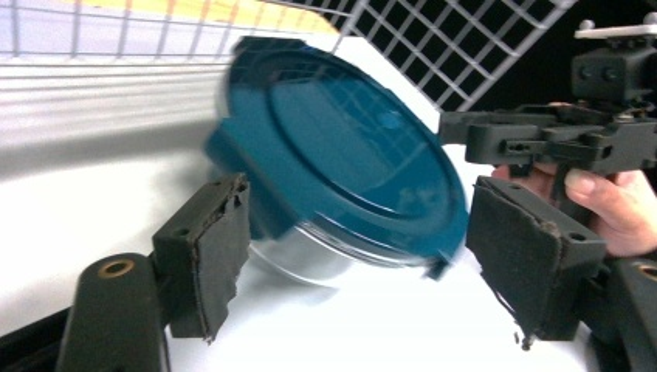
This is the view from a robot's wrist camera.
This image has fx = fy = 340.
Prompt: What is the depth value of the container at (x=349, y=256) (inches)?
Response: 5.2 inches

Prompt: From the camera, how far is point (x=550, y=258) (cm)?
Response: 7.1 centimetres

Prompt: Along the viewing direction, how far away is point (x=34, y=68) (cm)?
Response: 17.9 centimetres

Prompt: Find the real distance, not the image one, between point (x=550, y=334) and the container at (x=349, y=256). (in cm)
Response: 7.1 centimetres

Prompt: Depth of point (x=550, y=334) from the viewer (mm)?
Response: 74 millimetres

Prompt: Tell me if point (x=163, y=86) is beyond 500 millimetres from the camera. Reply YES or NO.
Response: NO

